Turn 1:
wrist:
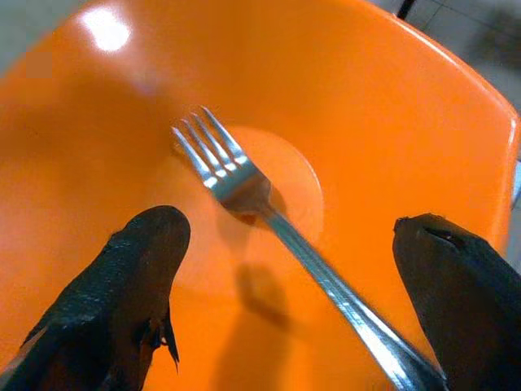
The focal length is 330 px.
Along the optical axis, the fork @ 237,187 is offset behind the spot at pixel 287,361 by 0.03 m.
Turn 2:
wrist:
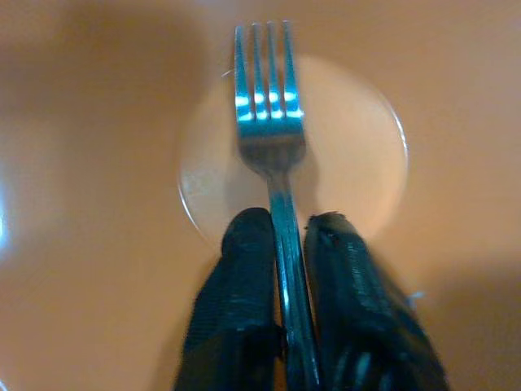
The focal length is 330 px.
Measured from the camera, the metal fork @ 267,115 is 0.12 m away.
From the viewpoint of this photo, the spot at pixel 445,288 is 0.11 m away.
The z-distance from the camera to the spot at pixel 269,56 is 0.12 m.
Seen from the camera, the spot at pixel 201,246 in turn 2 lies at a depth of 0.12 m.
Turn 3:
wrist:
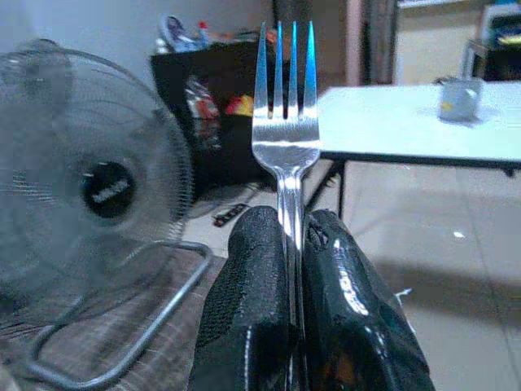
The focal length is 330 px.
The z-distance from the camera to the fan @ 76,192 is 0.52 m.
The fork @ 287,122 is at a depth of 0.12 m.
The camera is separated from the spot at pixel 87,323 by 0.69 m.
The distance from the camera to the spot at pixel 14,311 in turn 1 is 0.13 m.
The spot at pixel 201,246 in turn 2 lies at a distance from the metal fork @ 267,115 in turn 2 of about 0.05 m.
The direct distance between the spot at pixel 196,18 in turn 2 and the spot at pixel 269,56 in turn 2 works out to 0.03 m.
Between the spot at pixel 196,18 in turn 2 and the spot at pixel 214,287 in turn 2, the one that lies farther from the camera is the spot at pixel 196,18 in turn 2.
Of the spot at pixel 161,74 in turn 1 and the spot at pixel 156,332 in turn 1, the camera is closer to the spot at pixel 156,332 in turn 1.
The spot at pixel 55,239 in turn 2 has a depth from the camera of 0.11 m.
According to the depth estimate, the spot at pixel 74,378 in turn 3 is 0.59 m from the camera.
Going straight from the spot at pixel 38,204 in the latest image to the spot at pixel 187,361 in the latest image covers 0.41 m.
